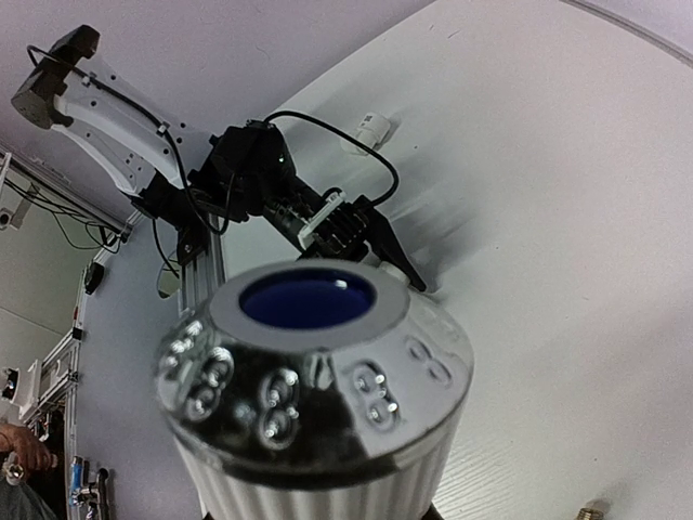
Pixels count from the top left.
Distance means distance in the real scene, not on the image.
Q: how far away is the point at (72, 458) from the point at (108, 427)
A: Around 0.192m.
Q: how far away is the point at (526, 460) from the point at (70, 204)
A: Around 0.950m.
Q: how far away is the point at (108, 352) from the point at (530, 252)
A: Around 0.754m.
Q: Which one is less deep in the scene, the point at (108, 427) or the point at (70, 204)?
A: The point at (108, 427), I think.
Q: Looking at this photo, what's the depth of the point at (526, 460)?
A: I'd say 0.241m.
Q: Is the distance from the camera to the point at (530, 252) smaller than the distance from the camera to the point at (72, 458)? True or false?
A: true
Q: Can you tell if the point at (99, 350) is more than 1m away from the camera? True or false?
A: false
Q: What's the distance from my viewpoint to the point at (108, 352)?
A: Somewhere near 0.650m.
